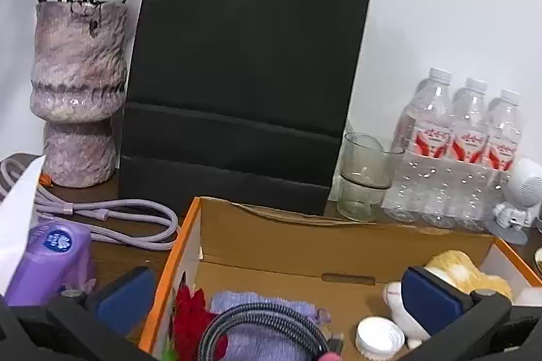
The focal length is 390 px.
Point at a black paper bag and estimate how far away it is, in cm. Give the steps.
Location: (245, 59)
Opposite edges: (130, 66), (349, 101)
Apparent size = sqrt((349 - 130)^2 + (101 - 66)^2) = 222 px
Real size ≈ 24.9 cm
Depth = focal length * real size / apparent size = 390 * 24.9 / 222 = 43.7 cm
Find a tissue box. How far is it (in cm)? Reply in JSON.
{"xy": [54, 263], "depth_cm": 22.5}
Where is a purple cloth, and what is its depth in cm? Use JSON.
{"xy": [256, 352], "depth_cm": 24.8}
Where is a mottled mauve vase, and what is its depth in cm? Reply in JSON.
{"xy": [78, 78], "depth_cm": 40.1}
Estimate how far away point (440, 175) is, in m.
0.53
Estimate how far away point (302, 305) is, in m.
0.31
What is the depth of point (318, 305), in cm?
34.7
